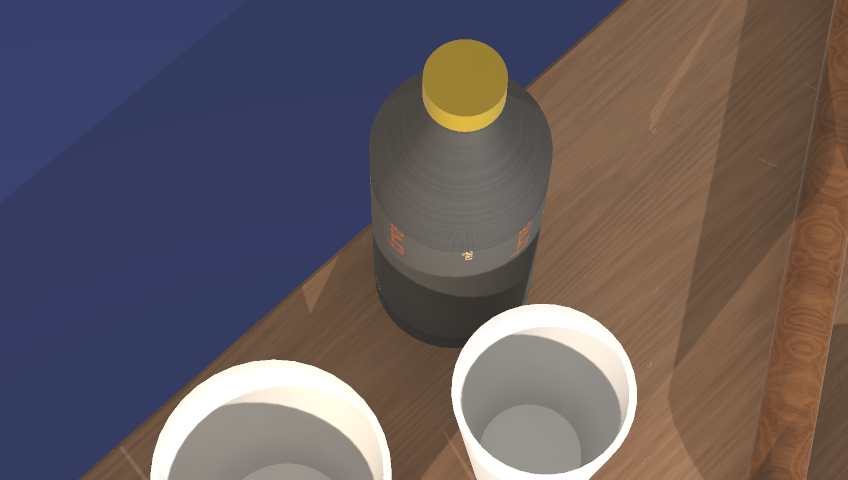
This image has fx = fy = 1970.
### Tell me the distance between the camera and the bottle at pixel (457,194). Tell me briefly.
The bottle at pixel (457,194) sits 725 millimetres from the camera.

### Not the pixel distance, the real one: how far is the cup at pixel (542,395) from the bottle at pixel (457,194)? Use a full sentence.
The bottle at pixel (457,194) lies at a distance from the cup at pixel (542,395) of about 151 millimetres.

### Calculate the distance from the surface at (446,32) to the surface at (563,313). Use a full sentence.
The 3D distance between the surface at (446,32) and the surface at (563,313) comes to 916 millimetres.

